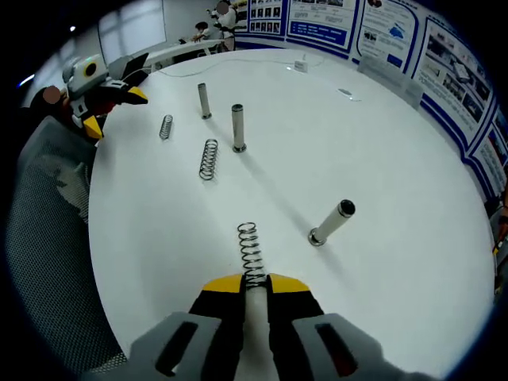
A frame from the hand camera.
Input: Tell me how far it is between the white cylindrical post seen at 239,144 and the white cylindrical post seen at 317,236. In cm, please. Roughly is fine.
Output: 13 centimeters.
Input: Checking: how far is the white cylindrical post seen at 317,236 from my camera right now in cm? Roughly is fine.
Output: 13 centimeters.
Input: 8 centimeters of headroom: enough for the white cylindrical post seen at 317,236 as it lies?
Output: Yes.
